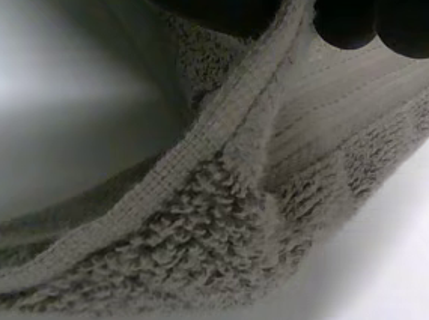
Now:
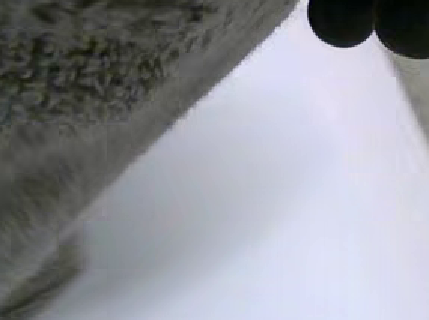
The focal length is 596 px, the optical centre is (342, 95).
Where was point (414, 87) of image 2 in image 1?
out of view
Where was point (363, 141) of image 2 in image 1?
out of view
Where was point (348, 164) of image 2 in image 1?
out of view
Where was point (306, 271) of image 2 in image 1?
out of view
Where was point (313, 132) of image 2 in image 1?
out of view
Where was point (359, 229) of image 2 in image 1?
out of view
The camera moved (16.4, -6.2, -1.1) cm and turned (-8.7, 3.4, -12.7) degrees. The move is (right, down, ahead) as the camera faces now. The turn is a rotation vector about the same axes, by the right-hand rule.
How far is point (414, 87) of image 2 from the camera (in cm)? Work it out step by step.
Match in image 1: out of view, so can't triangulate
Depth ≈ 64.9 cm
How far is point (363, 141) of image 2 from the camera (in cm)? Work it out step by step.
Match in image 1: out of view, so can't triangulate
Depth ≈ 55.2 cm
